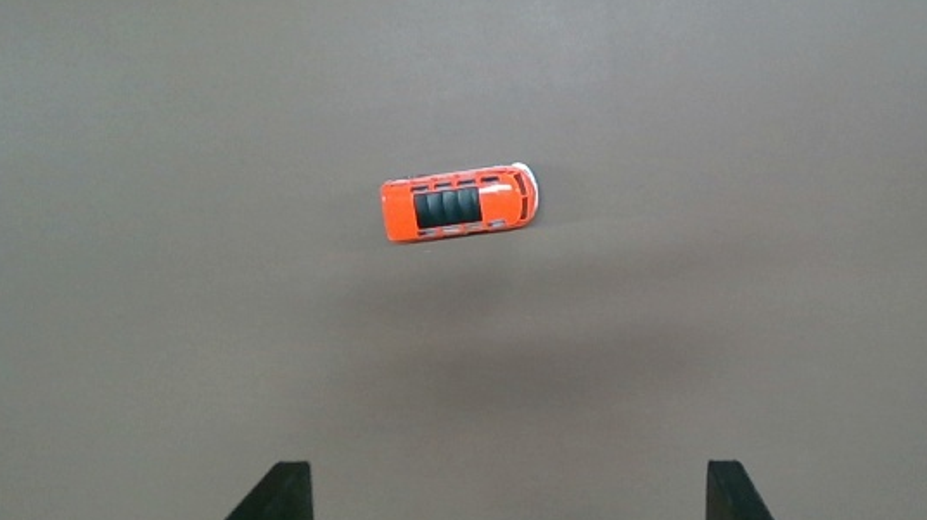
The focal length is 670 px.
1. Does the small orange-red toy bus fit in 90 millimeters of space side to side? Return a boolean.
true
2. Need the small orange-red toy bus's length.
121 millimeters
